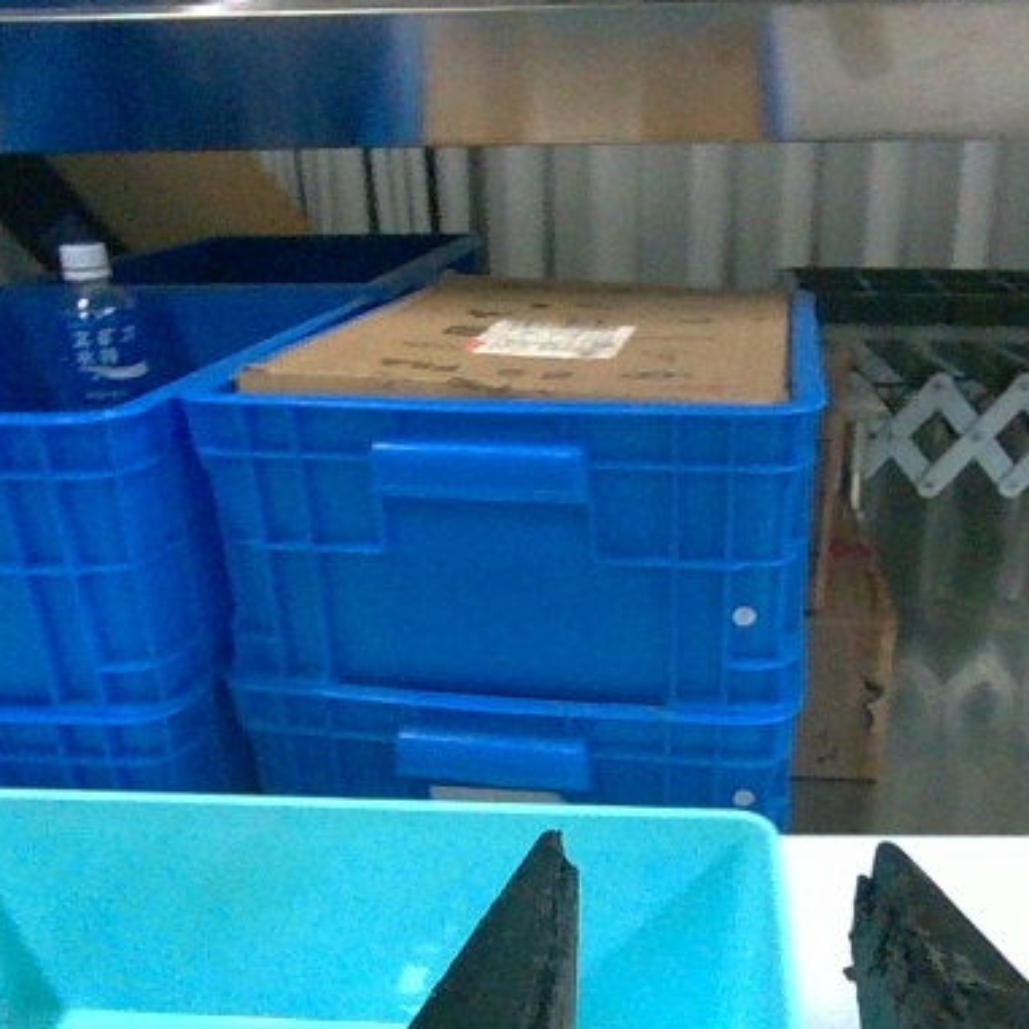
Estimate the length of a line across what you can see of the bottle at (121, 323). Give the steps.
Physical size ≈ 7.5 cm
Opposite edges: (61, 327), (155, 321)
Apparent size = √((155 - 61)² + (327 - 321)²) = 94 px
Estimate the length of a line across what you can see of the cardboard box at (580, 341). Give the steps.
Physical size ≈ 28.2 cm
Opposite edges: (323, 334), (788, 347)
Apparent size = √((788 - 323)² + (347 - 334)²) = 465 px
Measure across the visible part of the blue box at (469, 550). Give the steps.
Physical size ≈ 30.3 cm
Opposite edges: (236, 584), (810, 501)
Apparent size = √((810 - 236)² + (584 - 501)²) = 580 px
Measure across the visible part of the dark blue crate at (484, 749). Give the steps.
Physical size ≈ 30.1 cm
Opposite edges: (248, 735), (788, 769)
Apparent size = √((788 - 248)² + (769 - 735)²) = 541 px
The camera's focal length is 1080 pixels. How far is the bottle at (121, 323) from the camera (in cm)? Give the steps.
Depth = focal length · physical size / apparent size = 1080 · 7.5 / 94 = 86.2 cm
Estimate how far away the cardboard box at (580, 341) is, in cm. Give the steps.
Depth = focal length · physical size / apparent size = 1080 · 28.2 / 465 = 65.5 cm
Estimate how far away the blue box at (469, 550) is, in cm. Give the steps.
Depth = focal length · physical size / apparent size = 1080 · 30.3 / 580 = 56.4 cm
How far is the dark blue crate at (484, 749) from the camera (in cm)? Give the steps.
Depth = focal length · physical size / apparent size = 1080 · 30.1 / 541 = 60.1 cm
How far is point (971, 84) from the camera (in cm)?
65.6
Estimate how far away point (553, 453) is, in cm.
50.3
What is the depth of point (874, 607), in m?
0.957
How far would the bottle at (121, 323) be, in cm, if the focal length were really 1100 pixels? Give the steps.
Depth = focal length · physical size / apparent size = 1100 · 7.5 / 94 = 87.8 cm
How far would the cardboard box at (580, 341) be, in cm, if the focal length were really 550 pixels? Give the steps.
Depth = focal length · physical size / apparent size = 550 · 28.2 / 465 = 33.4 cm
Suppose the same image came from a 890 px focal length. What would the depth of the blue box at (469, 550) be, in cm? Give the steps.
Depth = focal length · physical size / apparent size = 890 · 30.3 / 580 = 46.5 cm
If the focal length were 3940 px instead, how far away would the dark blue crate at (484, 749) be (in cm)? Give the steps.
Depth = focal length · physical size / apparent size = 3940 · 30.1 / 541 = 219.2 cm
